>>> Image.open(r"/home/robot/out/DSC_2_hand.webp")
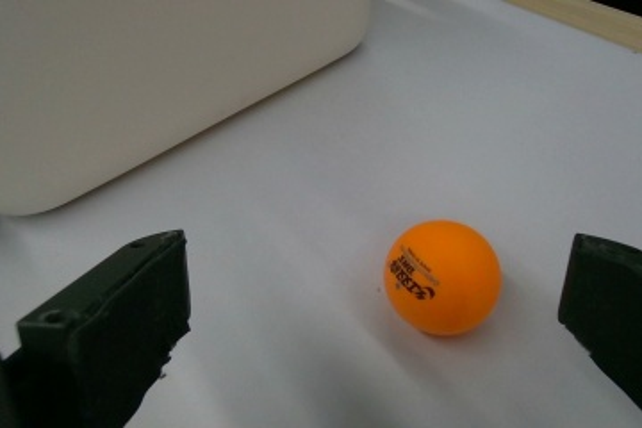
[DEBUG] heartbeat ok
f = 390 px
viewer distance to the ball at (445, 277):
12.1 centimeters
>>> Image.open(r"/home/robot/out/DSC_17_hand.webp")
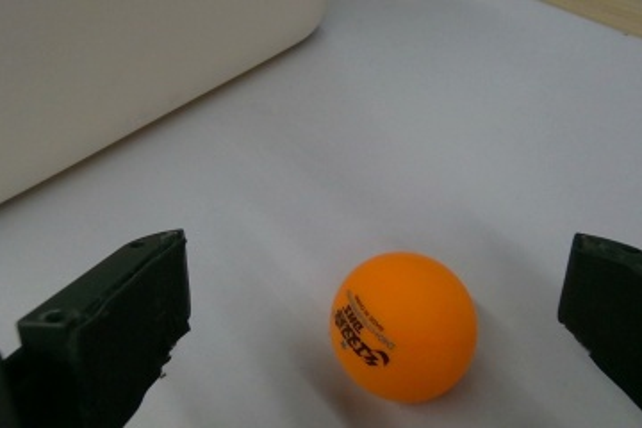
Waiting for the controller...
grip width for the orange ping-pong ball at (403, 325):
3.8 centimeters
